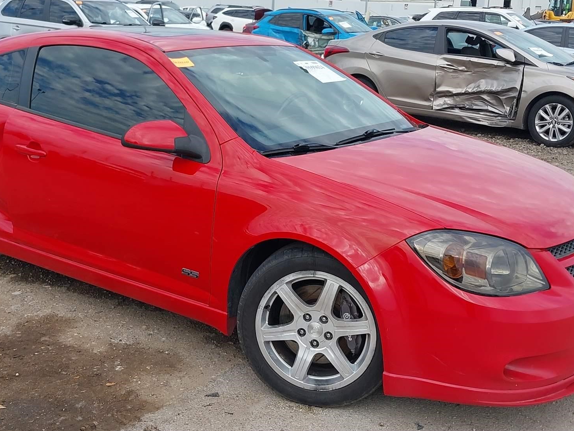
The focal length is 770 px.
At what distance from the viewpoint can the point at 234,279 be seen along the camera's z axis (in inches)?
139

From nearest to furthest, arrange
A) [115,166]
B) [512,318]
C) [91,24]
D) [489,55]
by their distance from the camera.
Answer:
[512,318] < [115,166] < [489,55] < [91,24]

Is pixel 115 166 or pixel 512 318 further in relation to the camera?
pixel 115 166

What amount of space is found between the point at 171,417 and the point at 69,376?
0.62 meters

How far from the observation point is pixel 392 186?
3327mm

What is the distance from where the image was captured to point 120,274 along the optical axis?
3.97m

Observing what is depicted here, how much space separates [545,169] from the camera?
4.02 metres

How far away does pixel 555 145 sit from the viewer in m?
10.2

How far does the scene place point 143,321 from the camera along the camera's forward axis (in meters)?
4.30

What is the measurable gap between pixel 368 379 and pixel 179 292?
3.38 feet

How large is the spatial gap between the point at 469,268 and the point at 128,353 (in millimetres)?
1801

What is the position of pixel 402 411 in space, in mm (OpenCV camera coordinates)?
(504, 854, 3459)

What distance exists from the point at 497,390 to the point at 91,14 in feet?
38.5

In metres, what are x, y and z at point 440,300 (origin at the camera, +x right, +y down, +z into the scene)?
(0.59, 0.32, 3.03)

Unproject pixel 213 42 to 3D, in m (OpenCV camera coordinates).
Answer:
(-0.41, -0.97, 4.28)

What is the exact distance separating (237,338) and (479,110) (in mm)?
7384

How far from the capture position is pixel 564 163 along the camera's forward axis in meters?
9.29

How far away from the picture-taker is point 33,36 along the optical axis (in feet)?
14.9

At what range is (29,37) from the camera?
453 cm

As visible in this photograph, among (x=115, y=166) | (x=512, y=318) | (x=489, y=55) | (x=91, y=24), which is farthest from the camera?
(x=91, y=24)

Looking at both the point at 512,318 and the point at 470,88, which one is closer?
the point at 512,318

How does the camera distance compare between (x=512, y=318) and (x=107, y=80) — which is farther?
(x=107, y=80)

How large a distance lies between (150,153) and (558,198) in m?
1.92
